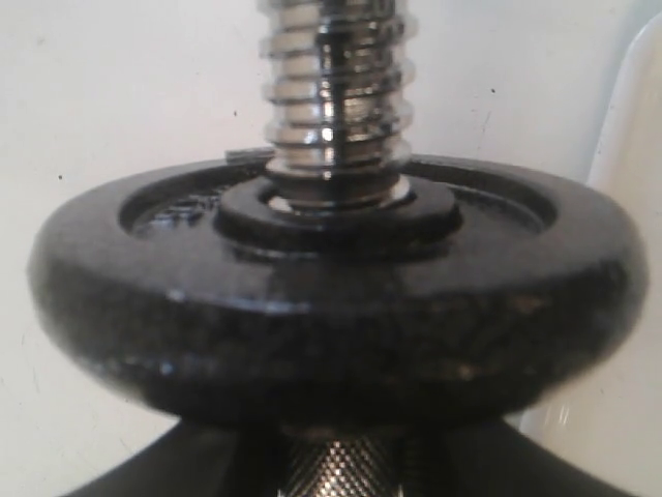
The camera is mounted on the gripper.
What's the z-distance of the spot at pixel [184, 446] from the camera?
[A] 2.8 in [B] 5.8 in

[A] 2.8 in

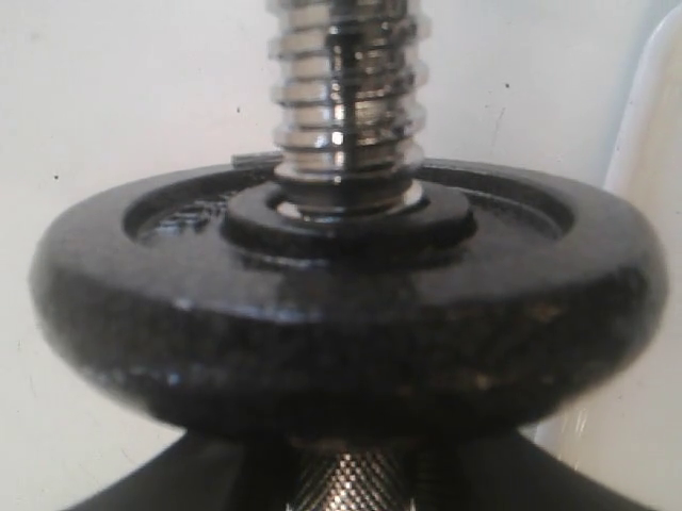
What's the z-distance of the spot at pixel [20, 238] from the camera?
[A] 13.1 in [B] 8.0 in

[B] 8.0 in

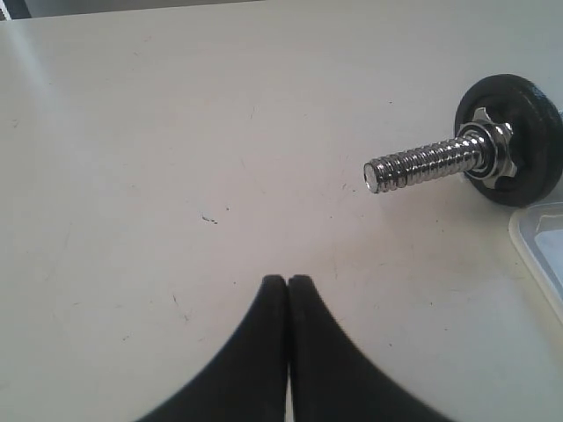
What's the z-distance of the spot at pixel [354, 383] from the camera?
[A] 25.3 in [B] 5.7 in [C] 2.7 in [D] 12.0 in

[C] 2.7 in

